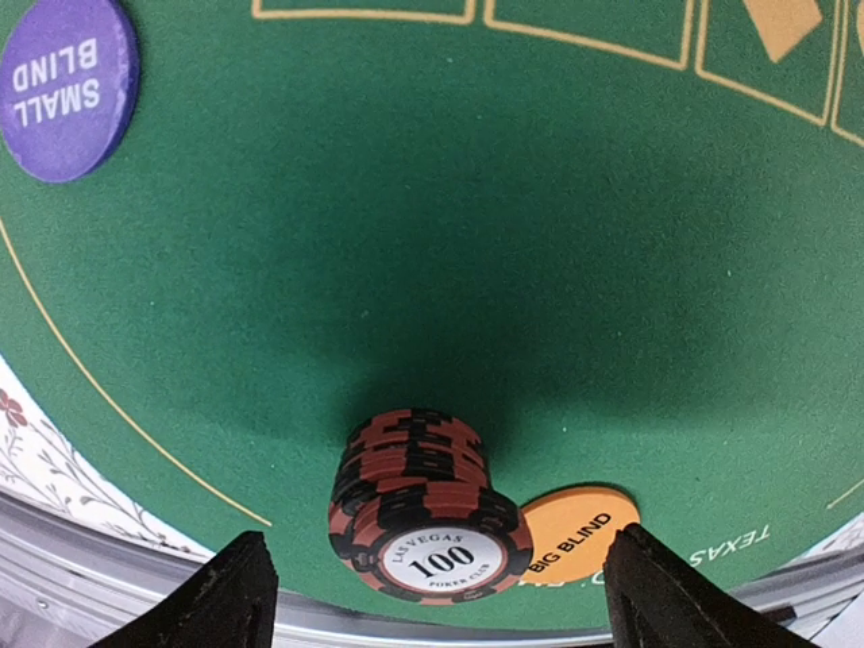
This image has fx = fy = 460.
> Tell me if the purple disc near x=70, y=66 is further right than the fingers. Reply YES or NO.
NO
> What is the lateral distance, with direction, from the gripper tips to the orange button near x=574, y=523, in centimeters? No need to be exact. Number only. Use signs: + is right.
+4
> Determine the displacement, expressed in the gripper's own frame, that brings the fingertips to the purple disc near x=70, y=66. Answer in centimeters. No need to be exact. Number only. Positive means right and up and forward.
[-8, +11, +2]
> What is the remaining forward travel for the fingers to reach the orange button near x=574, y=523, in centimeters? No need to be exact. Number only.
3
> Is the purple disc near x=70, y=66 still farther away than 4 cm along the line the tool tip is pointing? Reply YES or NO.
NO
